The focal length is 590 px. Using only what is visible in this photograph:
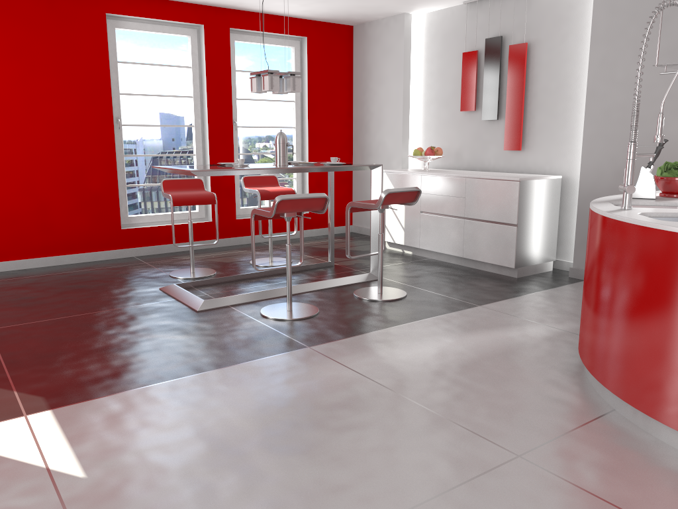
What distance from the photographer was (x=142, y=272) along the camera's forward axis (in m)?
5.45

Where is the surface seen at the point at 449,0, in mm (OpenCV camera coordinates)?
(1138, -2599, 6025)

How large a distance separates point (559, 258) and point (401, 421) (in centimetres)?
357

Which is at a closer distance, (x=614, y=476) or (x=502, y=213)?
(x=614, y=476)

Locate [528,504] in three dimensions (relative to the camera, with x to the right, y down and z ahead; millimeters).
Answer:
(636, 840, 1974)

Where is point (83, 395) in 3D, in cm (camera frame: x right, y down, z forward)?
(-123, 68, 282)

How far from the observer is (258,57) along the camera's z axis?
22.3 feet

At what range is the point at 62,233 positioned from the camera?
5.74m

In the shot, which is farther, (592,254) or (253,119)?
(253,119)

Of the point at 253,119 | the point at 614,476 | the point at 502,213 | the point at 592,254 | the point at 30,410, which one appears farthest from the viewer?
the point at 253,119

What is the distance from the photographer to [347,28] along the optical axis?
7.29m

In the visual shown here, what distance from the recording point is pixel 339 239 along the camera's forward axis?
7225mm

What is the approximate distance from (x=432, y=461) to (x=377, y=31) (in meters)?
5.86

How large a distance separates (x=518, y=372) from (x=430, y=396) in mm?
587

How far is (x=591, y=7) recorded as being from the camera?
503cm

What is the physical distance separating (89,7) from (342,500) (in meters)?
5.34

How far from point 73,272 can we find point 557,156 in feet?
15.1

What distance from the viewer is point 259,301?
14.6ft

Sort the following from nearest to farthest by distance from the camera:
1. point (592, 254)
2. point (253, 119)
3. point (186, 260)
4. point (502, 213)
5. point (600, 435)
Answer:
point (600, 435)
point (592, 254)
point (502, 213)
point (186, 260)
point (253, 119)

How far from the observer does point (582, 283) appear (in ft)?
16.5

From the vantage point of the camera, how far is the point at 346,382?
2.98m

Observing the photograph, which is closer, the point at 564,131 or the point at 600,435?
the point at 600,435

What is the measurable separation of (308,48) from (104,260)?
3.39 m
